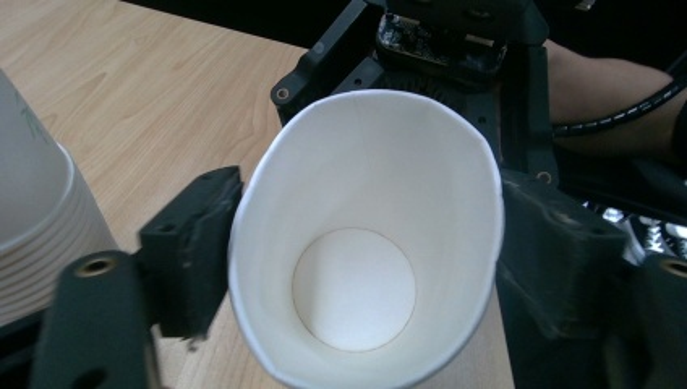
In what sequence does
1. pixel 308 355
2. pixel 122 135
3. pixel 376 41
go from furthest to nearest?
pixel 122 135
pixel 376 41
pixel 308 355

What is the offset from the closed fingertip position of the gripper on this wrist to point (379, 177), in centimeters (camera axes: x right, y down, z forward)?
(0.2, -0.8, 0.6)

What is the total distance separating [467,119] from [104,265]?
12.3 centimetres

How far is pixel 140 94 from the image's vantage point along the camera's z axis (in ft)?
1.09

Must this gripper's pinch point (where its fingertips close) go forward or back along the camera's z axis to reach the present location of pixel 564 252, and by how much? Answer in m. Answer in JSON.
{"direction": "back", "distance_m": 0.039}

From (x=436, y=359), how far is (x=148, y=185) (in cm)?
25.9

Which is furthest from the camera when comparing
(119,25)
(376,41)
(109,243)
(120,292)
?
(119,25)

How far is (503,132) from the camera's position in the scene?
14.0 centimetres

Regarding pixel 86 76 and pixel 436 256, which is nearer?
pixel 436 256

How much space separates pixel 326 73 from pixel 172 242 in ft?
0.33

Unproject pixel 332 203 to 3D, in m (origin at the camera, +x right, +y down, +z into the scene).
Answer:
(-0.004, 0.003, 0.123)

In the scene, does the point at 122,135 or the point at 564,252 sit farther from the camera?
the point at 122,135

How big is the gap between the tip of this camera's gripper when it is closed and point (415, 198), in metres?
0.01

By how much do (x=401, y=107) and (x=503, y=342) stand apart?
0.706ft

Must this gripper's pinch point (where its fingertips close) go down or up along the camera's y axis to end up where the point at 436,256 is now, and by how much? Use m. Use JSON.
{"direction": "down", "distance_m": 0.017}

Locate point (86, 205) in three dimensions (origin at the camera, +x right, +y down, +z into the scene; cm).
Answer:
(-11.4, 0.5, 15.5)

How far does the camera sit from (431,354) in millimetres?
81

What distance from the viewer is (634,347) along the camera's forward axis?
65 millimetres

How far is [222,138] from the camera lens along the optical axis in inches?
12.49

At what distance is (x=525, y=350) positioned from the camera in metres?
0.25

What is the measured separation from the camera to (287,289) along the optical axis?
0.12 m

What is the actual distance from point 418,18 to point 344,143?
0.06 m

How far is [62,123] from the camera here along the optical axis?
0.949 ft

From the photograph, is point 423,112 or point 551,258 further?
point 423,112

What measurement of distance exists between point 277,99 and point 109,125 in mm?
238

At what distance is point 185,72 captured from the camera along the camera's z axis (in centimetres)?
37.1

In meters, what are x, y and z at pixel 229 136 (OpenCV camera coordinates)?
(-0.104, -0.053, 0.320)
